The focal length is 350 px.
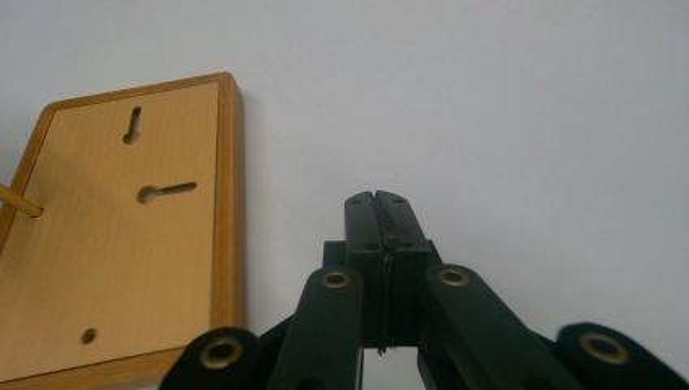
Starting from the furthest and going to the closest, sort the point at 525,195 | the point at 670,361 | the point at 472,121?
the point at 472,121 → the point at 525,195 → the point at 670,361

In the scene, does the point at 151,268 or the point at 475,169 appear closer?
the point at 151,268

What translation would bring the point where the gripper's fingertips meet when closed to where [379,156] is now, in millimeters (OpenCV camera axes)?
(12, -29, 93)

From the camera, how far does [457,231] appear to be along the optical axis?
178 mm

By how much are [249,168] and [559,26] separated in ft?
0.796

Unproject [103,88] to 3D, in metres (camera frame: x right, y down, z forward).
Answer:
(-0.176, -0.078, 0.256)

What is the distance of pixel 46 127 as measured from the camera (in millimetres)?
212

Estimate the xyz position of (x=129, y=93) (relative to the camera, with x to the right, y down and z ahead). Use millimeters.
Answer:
(-135, -64, 220)

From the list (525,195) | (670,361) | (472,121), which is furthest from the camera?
(472,121)

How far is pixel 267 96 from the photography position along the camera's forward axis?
239 millimetres

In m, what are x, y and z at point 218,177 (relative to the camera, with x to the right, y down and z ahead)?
(-0.064, -0.009, 0.180)

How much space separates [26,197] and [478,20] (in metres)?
0.311

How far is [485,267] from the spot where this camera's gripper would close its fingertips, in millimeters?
84

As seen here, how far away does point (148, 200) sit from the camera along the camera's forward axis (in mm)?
180

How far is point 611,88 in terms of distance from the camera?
22.0 centimetres

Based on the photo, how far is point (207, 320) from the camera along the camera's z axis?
145 millimetres

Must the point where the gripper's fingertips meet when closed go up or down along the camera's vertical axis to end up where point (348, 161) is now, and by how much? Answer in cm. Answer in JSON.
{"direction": "up", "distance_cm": 2.6}

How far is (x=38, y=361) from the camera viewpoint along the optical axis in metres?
0.142

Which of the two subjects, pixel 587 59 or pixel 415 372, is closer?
pixel 415 372

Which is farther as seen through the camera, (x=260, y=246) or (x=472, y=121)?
(x=472, y=121)

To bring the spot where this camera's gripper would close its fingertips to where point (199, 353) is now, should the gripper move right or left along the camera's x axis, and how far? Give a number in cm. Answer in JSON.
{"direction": "left", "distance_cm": 3.1}

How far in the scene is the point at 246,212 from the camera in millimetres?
192

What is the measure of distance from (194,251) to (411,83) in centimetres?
16.8

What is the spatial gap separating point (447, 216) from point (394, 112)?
0.257ft

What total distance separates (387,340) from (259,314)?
0.102m

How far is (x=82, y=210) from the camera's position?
0.581ft
